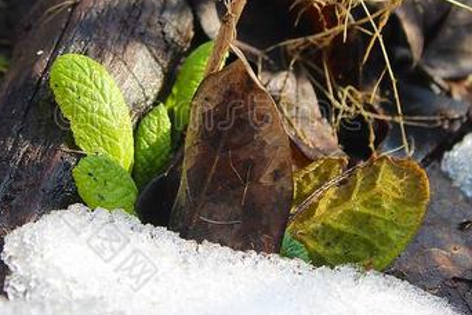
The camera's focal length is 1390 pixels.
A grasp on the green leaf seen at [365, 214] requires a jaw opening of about 3.5 centimetres.
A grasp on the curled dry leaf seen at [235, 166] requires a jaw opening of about 3.9 centimetres.
